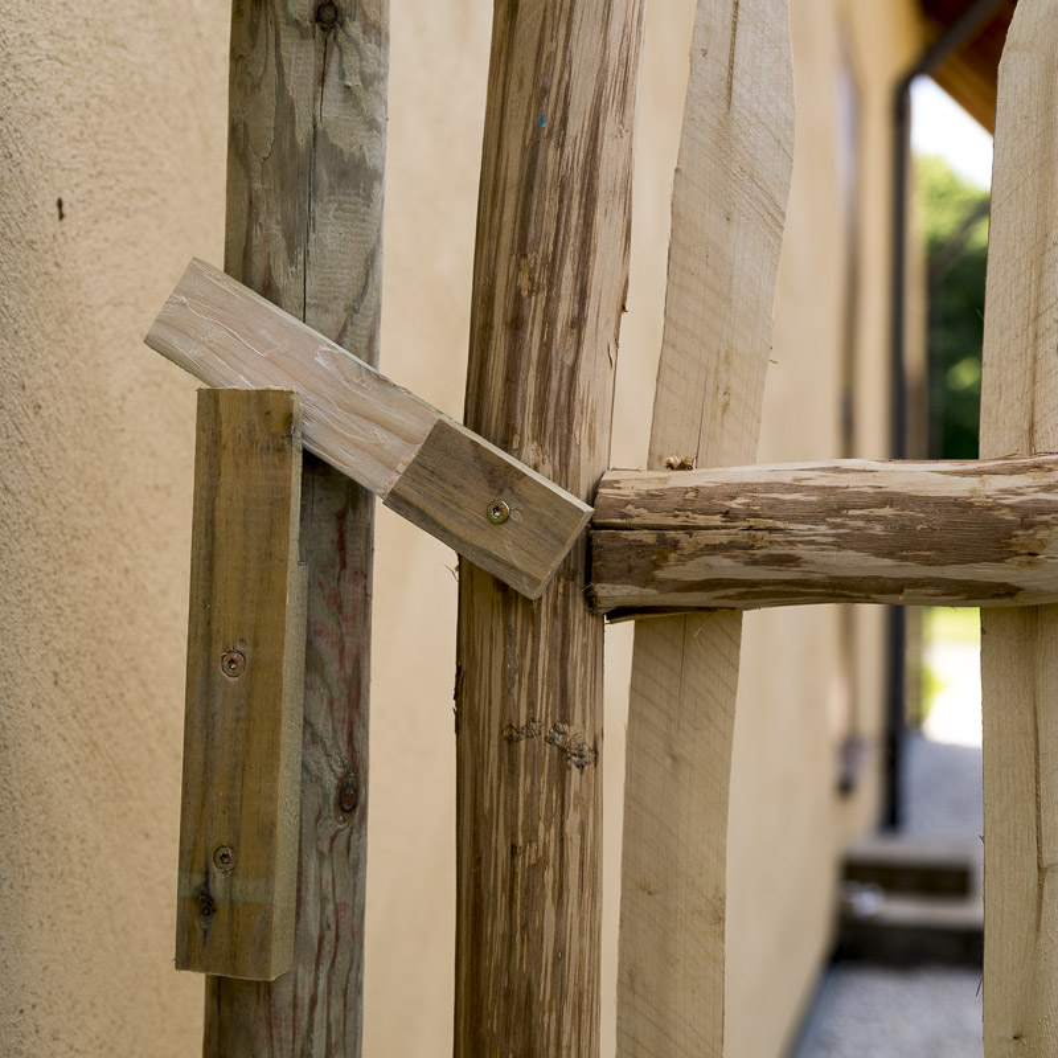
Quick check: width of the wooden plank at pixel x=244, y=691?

5.3 cm

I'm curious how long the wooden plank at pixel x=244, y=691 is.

27.0 cm

